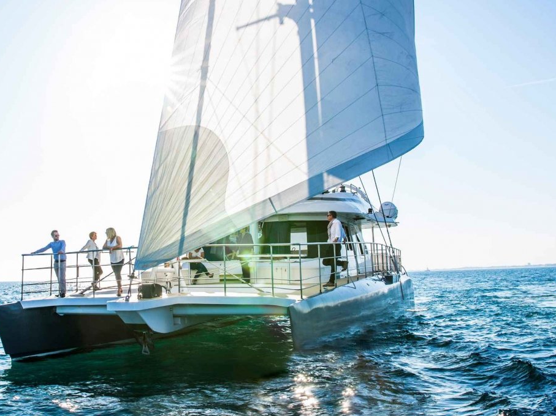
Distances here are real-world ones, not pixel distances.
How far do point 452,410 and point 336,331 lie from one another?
330cm

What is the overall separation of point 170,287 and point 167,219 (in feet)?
6.37

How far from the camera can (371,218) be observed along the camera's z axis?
20055 mm

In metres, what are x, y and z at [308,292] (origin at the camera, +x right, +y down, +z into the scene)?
(0.55, 1.61, 10.63)

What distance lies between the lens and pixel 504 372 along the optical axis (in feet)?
30.9

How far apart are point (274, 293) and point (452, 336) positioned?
22.5 ft

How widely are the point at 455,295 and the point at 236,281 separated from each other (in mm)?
27357

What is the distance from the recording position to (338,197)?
49.9 ft

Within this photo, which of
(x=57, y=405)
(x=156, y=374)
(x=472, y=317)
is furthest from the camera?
(x=472, y=317)

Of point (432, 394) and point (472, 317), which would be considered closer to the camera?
point (432, 394)

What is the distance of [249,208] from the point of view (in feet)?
28.2

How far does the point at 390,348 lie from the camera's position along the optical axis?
11.3 metres

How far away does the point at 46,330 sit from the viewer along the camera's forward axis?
9.43 meters

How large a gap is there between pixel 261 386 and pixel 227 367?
1.40 meters

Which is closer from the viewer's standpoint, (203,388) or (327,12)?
(203,388)

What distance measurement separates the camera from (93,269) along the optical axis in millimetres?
10316

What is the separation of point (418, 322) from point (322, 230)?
525 centimetres

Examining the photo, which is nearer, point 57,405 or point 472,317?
point 57,405

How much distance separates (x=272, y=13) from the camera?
9566 millimetres

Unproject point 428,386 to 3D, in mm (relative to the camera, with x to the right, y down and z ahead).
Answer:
(2084, 2515, 8173)

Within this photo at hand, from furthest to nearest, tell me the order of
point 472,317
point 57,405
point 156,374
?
point 472,317, point 156,374, point 57,405

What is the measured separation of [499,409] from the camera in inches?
274

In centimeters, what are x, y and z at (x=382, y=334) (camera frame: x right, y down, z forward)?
(230, 286, 1291)
